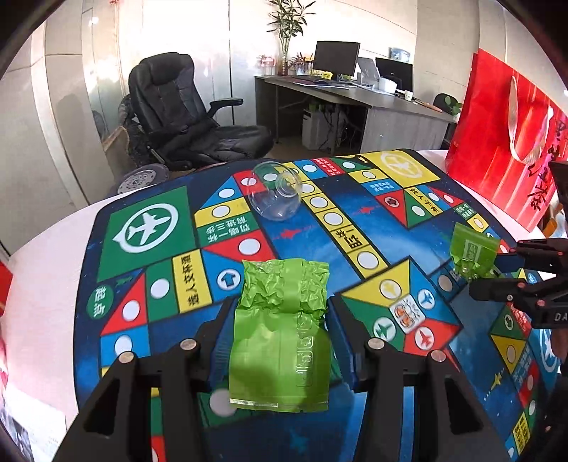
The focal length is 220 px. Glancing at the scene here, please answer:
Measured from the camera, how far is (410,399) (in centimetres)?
10.5

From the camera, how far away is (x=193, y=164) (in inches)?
40.35

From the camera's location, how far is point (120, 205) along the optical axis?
0.827 feet

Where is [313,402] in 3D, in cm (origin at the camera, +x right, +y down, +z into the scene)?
(1.8, 8.1, 9.3)

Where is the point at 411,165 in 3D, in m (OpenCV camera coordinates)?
(0.237, -0.145, 0.323)

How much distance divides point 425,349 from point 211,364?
0.155m

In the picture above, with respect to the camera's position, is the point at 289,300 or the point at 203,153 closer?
the point at 289,300

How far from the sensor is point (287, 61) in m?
1.527

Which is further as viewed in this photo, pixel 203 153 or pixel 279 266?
pixel 203 153

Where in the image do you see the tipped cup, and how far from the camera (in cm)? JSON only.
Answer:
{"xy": [275, 194], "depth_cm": 25.1}

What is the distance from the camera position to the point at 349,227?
0.215 m

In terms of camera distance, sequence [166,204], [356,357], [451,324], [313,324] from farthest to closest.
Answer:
[166,204], [451,324], [313,324], [356,357]

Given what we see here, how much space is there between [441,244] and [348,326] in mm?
191

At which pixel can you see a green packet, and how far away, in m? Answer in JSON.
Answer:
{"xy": [280, 338], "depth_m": 0.107}

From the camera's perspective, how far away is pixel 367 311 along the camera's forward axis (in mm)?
155

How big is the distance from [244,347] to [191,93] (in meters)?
1.601

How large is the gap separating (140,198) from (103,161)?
0.950m

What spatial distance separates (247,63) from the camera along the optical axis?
1.534 m

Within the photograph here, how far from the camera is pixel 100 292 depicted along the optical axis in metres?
0.161
